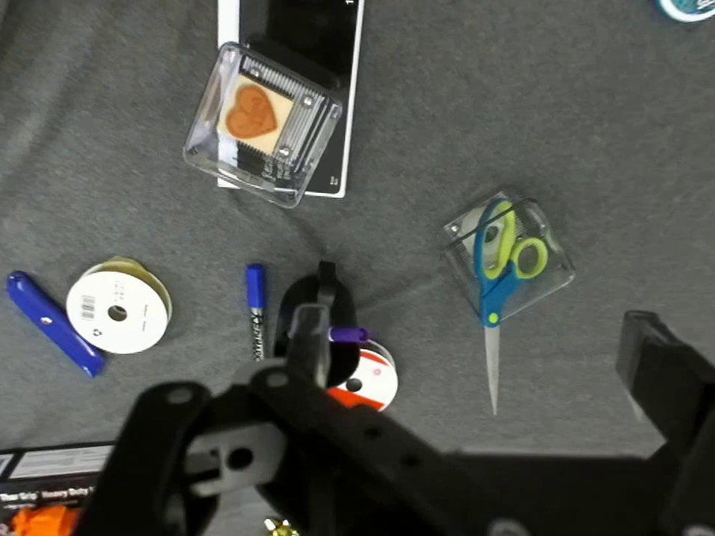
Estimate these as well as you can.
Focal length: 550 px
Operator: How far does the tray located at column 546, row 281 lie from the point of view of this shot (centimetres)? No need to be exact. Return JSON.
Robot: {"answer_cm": 55}
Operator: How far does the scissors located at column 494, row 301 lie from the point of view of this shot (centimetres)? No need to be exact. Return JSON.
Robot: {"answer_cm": 52}
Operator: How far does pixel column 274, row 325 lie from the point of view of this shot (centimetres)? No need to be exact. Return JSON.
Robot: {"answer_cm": 61}
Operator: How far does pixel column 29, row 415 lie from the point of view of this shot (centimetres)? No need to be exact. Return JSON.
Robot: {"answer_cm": 65}
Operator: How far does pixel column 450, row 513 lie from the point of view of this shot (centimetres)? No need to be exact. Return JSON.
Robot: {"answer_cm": 7}
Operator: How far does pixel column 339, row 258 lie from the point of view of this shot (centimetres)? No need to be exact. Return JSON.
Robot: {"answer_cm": 58}
